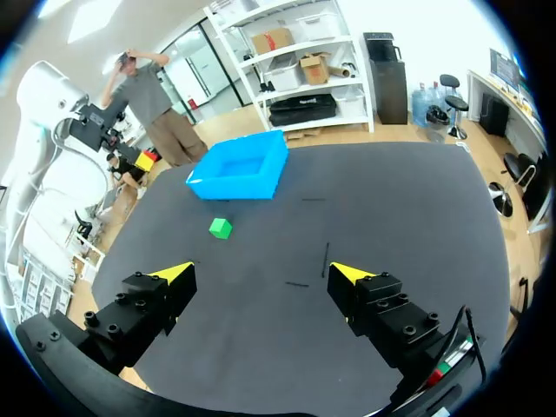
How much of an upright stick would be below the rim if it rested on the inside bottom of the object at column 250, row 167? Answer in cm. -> 7.0 centimeters
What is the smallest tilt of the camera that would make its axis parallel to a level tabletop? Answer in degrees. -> 47 deg
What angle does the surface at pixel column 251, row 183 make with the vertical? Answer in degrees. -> 2 deg
